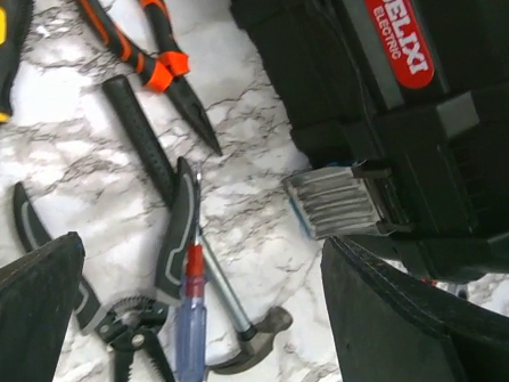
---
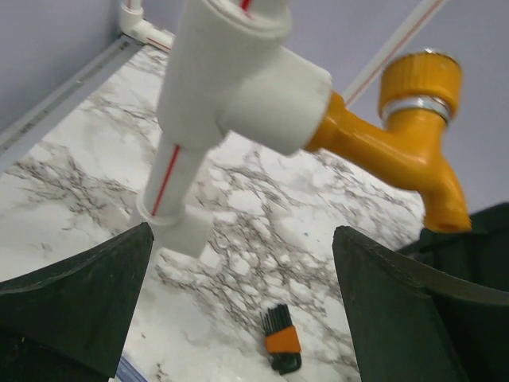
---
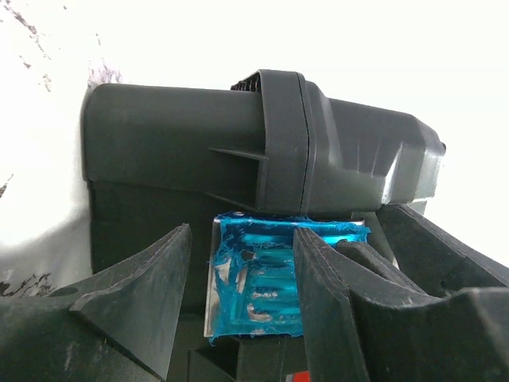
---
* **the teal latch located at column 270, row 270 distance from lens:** 6 inches.
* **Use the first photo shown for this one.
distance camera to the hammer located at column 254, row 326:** 14 inches.
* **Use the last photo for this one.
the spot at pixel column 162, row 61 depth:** 18 inches.
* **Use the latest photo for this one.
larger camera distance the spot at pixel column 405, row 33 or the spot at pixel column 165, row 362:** The spot at pixel column 405, row 33.
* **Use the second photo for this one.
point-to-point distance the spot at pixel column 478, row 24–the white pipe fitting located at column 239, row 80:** 19 inches.
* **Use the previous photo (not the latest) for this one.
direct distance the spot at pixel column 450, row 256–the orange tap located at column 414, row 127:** 13 inches.
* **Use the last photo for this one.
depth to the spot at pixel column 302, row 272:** 5 inches.
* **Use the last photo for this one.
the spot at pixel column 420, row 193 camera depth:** 8 inches.
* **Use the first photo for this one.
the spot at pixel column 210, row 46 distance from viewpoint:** 14 inches.
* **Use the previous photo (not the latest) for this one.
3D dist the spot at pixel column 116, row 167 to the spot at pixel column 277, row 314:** 11 inches.
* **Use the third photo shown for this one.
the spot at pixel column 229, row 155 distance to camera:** 6 inches.
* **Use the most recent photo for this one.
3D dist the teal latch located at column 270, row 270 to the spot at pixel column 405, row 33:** 21 inches.
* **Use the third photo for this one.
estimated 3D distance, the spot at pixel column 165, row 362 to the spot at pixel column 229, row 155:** 4 inches.
